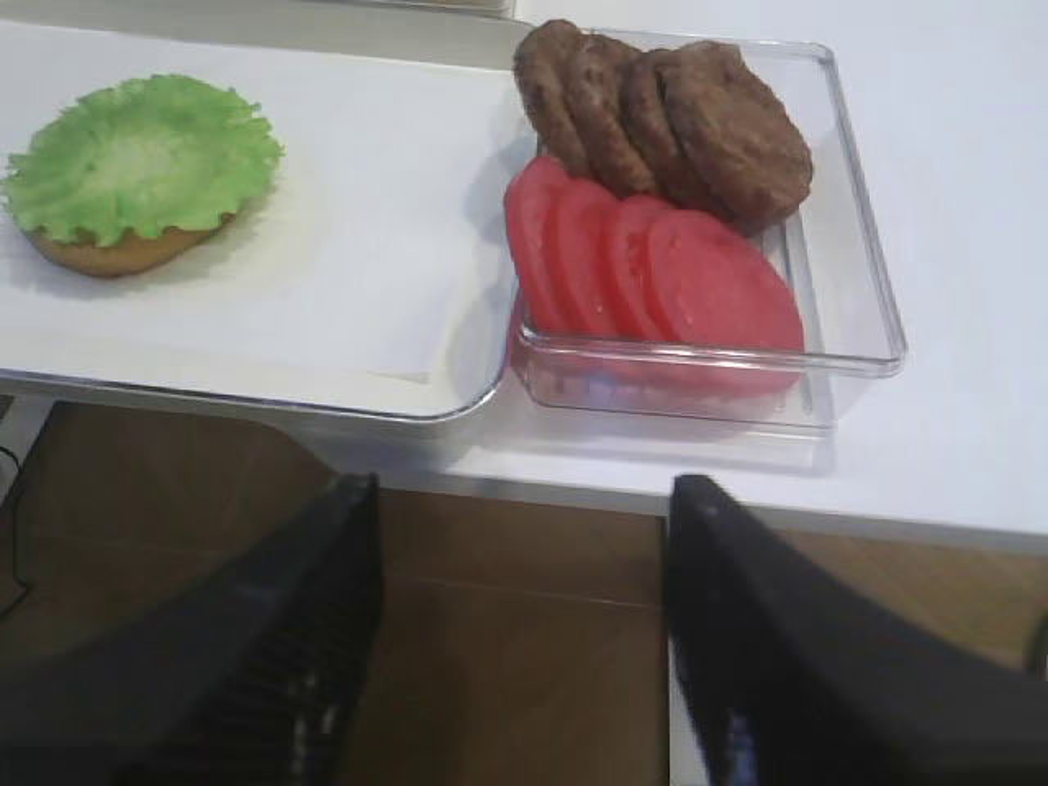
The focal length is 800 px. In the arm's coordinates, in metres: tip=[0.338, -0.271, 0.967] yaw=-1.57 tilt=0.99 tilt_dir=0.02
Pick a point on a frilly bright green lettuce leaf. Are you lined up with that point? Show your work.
Frilly bright green lettuce leaf: at (154, 154)
Going straight down, the gripper lands at: (538, 734)
Error right in the image: about -0.170 m
Error up in the image: about 0.236 m
Image right, in the arm's axes = (cos(yaw), sin(yaw)) = (cos(-1.57), sin(-1.57)) = (0.001, -1.000)
Image up, in the arm's axes = (-sin(yaw), cos(yaw)) = (1.000, 0.001)
Move = error right * image right + error up * image up = -0.170 * (0.001, -1.000) + 0.236 * (1.000, 0.001) = (0.236, 0.170) m
Target = tip + move = (0.338, -0.271) + (0.236, 0.170) = (0.574, -0.101) m
Distance to move = sqrt(0.236^2 + 0.170^2) = 0.291 m
Lined up (within 0.02 m)? 0.291 >= 0.02, so no
